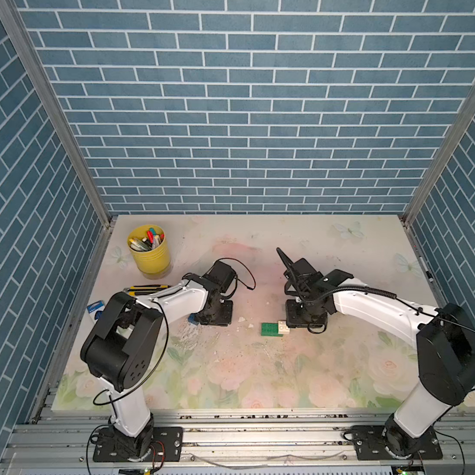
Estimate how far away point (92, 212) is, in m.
1.19
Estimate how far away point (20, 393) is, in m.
0.79
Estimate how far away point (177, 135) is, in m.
1.00
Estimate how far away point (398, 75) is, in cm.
86.8
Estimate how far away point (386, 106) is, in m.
0.94
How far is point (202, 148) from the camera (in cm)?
103.8
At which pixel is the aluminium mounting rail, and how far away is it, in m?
(227, 454), 0.745 m
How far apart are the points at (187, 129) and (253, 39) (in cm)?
31.7
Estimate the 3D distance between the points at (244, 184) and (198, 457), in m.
0.83
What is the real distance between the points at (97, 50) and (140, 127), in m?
0.22
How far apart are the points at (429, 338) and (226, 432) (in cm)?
55.0
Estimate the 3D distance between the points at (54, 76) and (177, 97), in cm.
32.8
